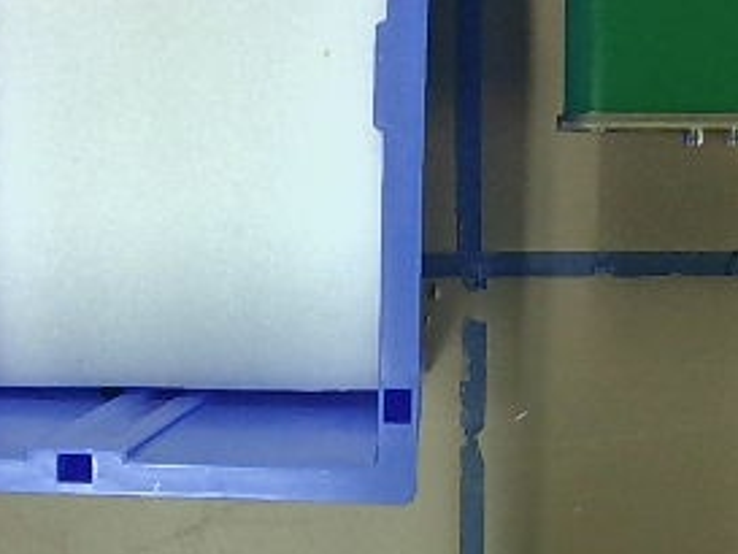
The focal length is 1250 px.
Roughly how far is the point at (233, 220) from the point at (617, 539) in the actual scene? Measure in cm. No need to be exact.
20 cm
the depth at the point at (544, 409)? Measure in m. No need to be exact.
0.50 m
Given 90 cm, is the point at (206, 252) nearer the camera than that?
Yep
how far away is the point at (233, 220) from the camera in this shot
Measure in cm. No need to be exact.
47 cm
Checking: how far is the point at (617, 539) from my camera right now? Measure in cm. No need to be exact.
50 cm
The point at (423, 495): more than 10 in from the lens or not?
Yep
